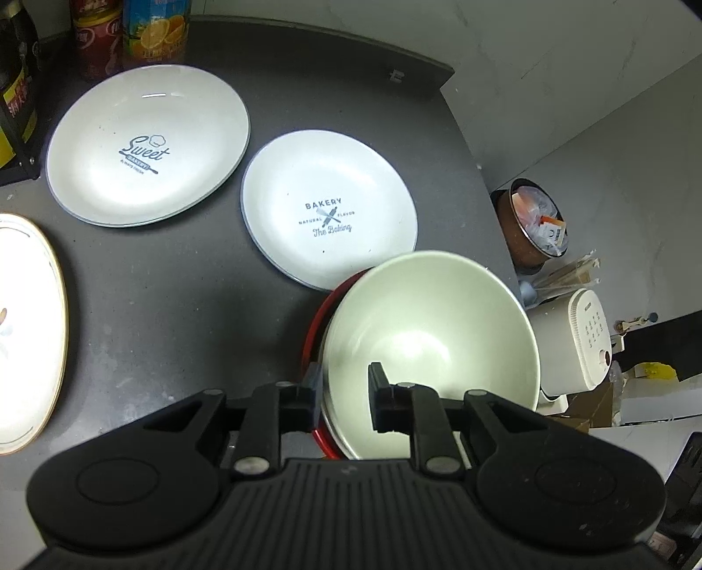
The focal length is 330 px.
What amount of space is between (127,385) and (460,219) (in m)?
0.416

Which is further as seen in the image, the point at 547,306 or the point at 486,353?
the point at 547,306

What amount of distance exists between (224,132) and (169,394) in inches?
9.49

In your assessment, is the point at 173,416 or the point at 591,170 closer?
the point at 173,416

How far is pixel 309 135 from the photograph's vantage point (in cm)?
30.3

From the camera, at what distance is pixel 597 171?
26.74 inches

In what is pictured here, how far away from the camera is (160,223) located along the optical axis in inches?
9.93

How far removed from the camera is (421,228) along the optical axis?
0.372m

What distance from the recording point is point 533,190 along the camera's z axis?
738 mm

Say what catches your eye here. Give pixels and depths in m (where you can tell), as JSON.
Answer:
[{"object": "dark grey countertop", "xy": [167, 298], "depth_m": 0.241}, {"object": "gold-edged white plate", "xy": [30, 328]}]

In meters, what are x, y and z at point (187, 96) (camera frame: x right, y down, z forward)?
(-0.168, -0.206, 0.268)

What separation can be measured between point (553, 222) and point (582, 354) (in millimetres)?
380

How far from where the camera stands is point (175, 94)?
0.867 ft

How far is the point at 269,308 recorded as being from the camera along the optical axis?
0.902 ft

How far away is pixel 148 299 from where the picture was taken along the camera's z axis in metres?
0.234

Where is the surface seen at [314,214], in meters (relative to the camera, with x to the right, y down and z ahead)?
(-0.032, -0.076, 0.310)

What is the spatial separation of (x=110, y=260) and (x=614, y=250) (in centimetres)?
104.7

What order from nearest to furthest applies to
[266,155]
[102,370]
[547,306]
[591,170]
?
1. [102,370]
2. [266,155]
3. [547,306]
4. [591,170]
